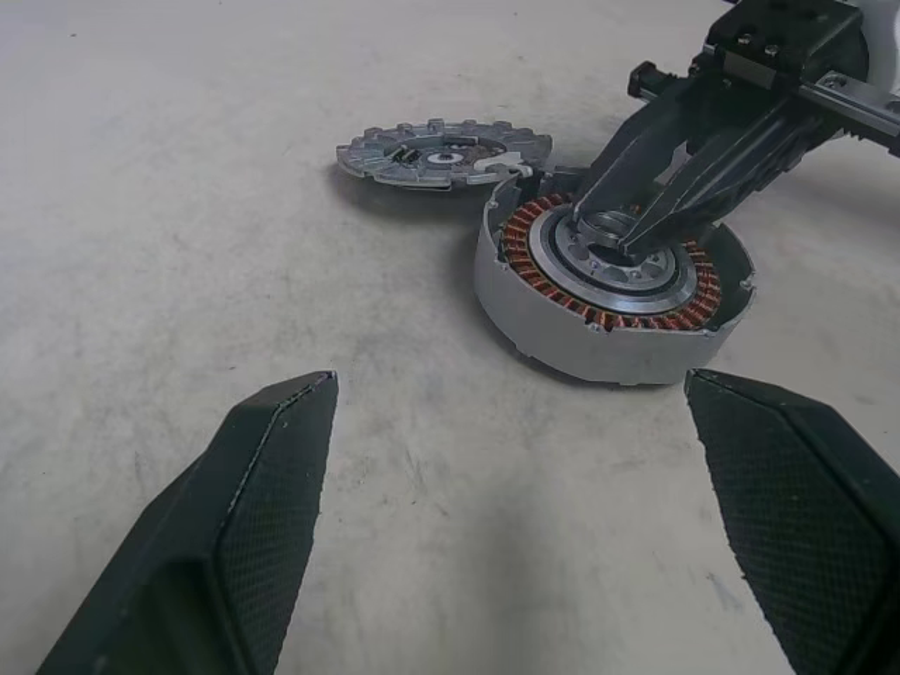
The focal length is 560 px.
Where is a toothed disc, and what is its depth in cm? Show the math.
Position in the image: (438, 148)
Edges: (336, 151), (547, 159)
Size in pixels = √((547 - 336)² + (159 - 151)²) = 211 px
True size ≈ 7.8 cm
Depth = focal length × true size / size in pixels = 560 × 7.8 / 211 = 20.7 cm
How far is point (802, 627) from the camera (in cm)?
7.0
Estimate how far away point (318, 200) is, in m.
0.203
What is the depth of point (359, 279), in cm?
17.9
